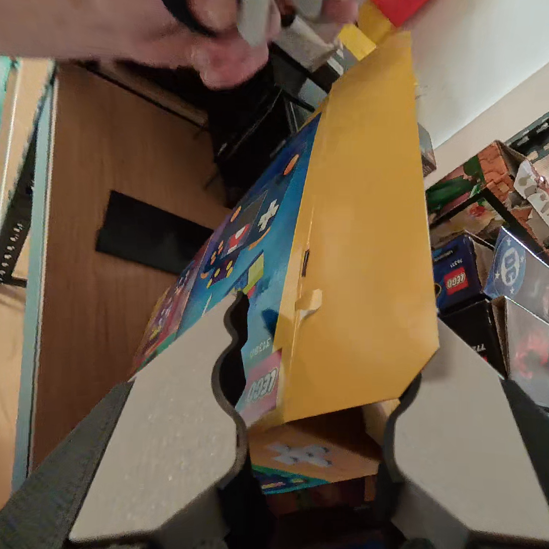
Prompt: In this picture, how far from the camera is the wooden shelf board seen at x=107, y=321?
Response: 14.2 in.

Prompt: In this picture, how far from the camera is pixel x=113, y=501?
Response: 2.5 in.

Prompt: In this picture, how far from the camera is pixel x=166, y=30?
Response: 11.3 in.

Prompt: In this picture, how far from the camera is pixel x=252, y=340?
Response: 5.8 in.

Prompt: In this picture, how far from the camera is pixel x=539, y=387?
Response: 8.7 in.

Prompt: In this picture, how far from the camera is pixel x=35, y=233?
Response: 16.0 in.

